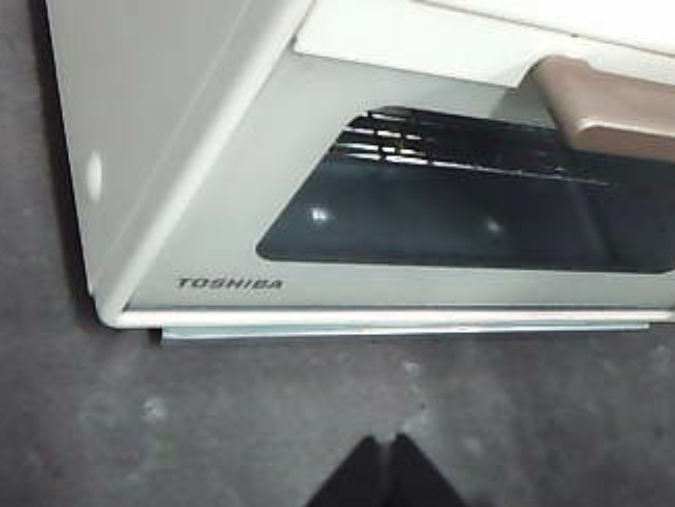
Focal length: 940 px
[INFO] d(the surface at (628, 67), the surface at (630, 283)) (cm): 19.0
[INFO] the surface at (67, 495) distance from the surface at (495, 34) (cm): 21.1
[INFO] the surface at (298, 94) camera range (cm): 25.6
[INFO] range delta the surface at (383, 372) minus the surface at (441, 84) (cm): 15.9
[INFO] depth at the surface at (495, 34) (cm): 25.0
[INFO] the surface at (67, 495) camera range (cm): 33.0
[INFO] sensor-to-surface at (628, 67) distance (cm): 27.7
